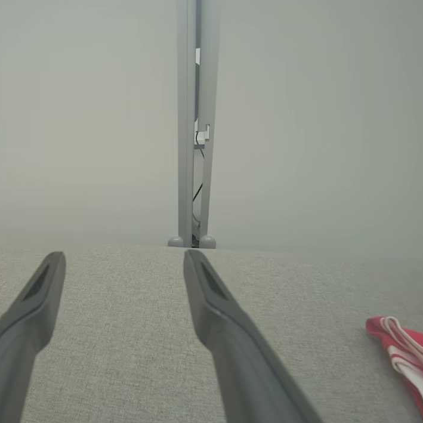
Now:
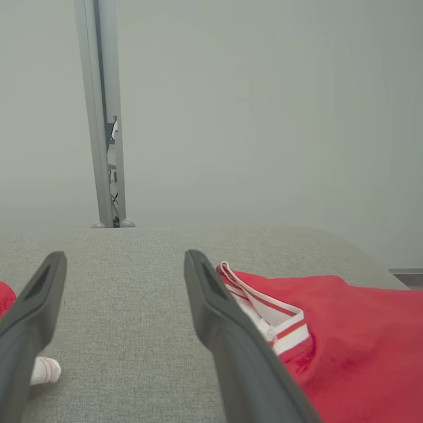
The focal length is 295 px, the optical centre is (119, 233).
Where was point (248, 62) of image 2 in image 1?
[373, 65]
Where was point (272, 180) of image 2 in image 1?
[389, 201]
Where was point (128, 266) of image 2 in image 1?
[245, 302]
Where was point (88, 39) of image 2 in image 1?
[187, 41]
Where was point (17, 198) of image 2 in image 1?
[94, 205]
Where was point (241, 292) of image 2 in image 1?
[415, 359]
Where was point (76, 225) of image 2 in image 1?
[152, 236]
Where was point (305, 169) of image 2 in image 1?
out of view
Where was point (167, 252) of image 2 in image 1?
[289, 287]
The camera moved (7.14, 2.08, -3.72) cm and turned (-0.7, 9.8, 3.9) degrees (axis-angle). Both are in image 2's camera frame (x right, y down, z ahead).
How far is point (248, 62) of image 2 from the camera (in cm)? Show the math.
Same point in image 1: (373, 65)
Lens distortion: too large to triangulate
Estimated depth ≈ 60.6 cm
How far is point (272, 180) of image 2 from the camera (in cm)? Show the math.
Same point in image 1: (389, 201)
Lens distortion: too large to triangulate
Estimated depth ≈ 72.0 cm
